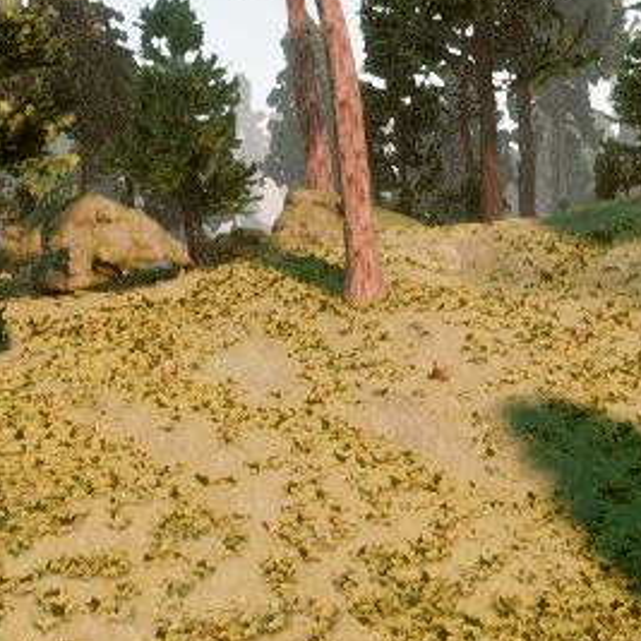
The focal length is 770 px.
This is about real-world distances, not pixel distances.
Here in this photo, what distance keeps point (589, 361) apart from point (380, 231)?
15181 mm

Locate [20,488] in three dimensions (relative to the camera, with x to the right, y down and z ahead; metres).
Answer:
(-7.21, 4.02, 18.39)

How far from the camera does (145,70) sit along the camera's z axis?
49740 mm

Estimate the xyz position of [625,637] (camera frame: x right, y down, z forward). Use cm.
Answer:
(659, 684, 1689)

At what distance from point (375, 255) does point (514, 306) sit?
6077 mm

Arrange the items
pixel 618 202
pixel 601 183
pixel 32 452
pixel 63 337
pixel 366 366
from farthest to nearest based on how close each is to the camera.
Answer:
pixel 601 183 → pixel 618 202 → pixel 63 337 → pixel 366 366 → pixel 32 452

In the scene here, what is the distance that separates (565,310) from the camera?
30.2 meters

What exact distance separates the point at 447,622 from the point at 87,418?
11.3 m

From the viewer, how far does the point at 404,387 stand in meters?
24.1

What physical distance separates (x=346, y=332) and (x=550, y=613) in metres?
12.7

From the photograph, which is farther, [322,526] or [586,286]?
[586,286]

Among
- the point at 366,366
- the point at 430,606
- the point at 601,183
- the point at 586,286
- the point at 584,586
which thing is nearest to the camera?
the point at 430,606

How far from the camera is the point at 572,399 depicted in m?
24.9

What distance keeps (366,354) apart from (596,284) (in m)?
11.6

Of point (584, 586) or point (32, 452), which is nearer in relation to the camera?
point (584, 586)

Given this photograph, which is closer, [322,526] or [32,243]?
[322,526]

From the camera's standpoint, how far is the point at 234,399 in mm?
23482

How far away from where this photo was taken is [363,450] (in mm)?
21723

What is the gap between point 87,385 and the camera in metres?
23.1

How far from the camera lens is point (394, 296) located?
30.4 m

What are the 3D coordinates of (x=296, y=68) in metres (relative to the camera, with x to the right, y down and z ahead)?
(-1.46, -15.39, 46.49)

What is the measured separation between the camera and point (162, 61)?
174 feet

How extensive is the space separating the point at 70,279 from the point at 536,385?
63.6 ft
